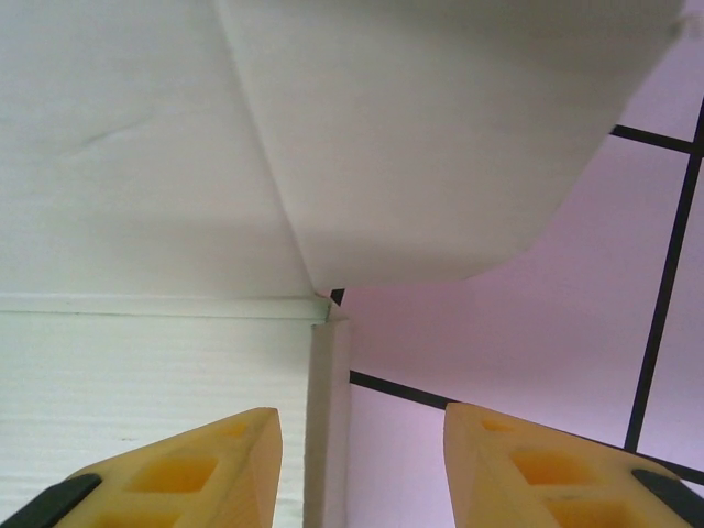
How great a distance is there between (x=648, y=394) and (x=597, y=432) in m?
0.020

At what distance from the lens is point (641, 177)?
140 mm

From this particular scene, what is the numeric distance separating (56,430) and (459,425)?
0.441 ft

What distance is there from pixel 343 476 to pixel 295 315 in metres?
0.053

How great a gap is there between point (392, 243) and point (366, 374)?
43 millimetres

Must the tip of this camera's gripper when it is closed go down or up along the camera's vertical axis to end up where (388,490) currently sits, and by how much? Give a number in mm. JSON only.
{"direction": "down", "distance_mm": 35}

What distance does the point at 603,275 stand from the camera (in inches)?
5.42

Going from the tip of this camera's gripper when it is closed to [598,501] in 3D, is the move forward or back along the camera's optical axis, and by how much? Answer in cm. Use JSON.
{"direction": "back", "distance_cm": 3.6}

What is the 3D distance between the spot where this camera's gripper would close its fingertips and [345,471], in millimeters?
53

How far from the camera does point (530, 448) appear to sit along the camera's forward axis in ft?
0.230

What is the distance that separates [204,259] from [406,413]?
0.082 metres

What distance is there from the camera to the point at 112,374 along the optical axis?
0.467ft

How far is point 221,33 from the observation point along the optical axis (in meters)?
0.146

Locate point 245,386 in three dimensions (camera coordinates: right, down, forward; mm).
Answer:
(-34, 38, 140)

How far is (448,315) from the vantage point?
13.9 centimetres

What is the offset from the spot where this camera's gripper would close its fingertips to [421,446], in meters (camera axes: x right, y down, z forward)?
(0.020, 0.021, 0.043)

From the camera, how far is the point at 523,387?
13.6 cm

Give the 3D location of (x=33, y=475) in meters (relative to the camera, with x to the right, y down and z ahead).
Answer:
(-0.104, 0.068, 0.141)

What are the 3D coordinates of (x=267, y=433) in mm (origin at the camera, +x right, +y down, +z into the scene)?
(-16, 32, 83)

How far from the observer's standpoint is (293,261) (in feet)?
0.466

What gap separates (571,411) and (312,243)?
97mm

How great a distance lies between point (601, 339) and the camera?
0.136m
